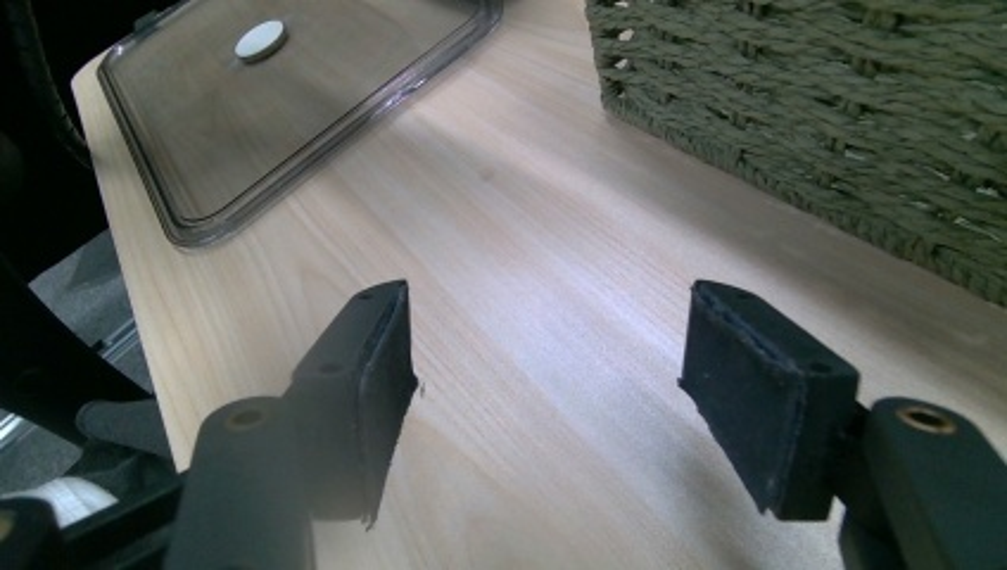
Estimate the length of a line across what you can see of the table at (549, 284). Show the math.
Actual size ≈ 30.5 cm
Opposite edges: (129, 284), (946, 284)
Apparent size = 946 − 129 = 817 px
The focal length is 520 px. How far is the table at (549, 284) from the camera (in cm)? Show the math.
Distance from the camera = focal length × actual size ÷ apparent size = 520 × 30.5 ÷ 817 = 19.4 cm
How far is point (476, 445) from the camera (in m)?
0.147
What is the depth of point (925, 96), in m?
0.106
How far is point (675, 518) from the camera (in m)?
0.121
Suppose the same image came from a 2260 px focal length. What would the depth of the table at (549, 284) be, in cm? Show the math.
Distance from the camera = focal length × actual size ÷ apparent size = 2260 × 30.5 ÷ 817 = 84.4 cm
